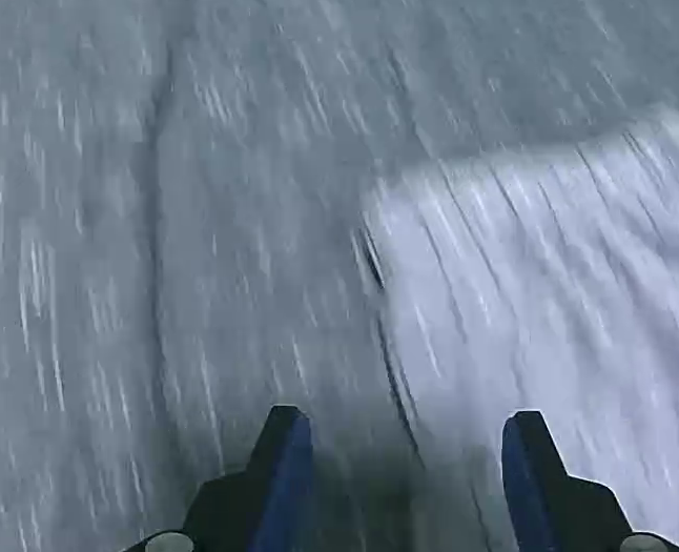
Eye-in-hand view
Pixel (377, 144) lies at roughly 21.3 cm from the camera.
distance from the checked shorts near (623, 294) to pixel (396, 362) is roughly 8.4 cm
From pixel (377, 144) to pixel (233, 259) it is 6.4 cm.
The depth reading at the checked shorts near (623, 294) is 20.4 cm.
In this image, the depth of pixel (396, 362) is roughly 18.1 cm.
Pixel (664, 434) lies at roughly 18.6 cm from the camera.
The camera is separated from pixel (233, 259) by 18.5 cm.
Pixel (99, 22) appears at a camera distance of 20.9 cm.
